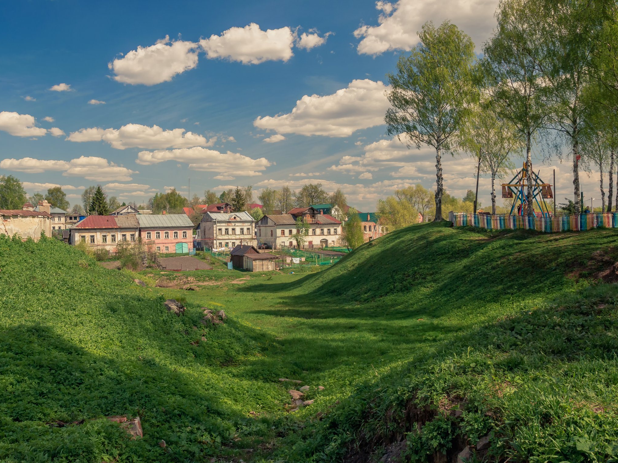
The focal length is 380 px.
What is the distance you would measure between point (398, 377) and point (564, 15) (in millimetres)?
24306

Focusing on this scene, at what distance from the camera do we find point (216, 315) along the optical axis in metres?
15.7

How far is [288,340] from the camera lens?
1678cm

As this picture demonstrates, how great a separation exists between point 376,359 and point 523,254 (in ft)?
40.0

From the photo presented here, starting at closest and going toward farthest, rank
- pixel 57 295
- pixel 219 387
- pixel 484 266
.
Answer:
pixel 219 387 < pixel 57 295 < pixel 484 266

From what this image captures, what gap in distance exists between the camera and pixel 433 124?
3545cm

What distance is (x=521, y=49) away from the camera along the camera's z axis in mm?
26016

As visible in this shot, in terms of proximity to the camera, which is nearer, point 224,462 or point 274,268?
point 224,462

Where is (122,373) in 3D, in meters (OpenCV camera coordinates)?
(-4.51, 3.44, 9.17)

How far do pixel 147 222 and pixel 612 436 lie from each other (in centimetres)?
7474

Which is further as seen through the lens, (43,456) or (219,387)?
(219,387)

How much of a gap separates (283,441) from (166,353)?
5.46 m

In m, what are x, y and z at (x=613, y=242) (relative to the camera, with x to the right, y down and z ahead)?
(13.88, 0.49, 17.81)

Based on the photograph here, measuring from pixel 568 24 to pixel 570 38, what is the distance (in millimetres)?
1169

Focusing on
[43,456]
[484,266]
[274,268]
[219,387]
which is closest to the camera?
[43,456]

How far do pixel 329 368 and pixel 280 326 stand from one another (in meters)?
7.52

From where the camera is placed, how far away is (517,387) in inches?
205

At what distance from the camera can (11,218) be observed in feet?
62.9

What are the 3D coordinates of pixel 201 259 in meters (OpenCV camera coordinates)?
(-17.11, 4.55, 60.60)

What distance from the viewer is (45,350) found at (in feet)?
29.3

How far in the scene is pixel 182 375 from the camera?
10.2m

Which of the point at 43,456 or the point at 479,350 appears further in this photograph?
the point at 479,350

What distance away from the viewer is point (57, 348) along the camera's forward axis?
9.29m
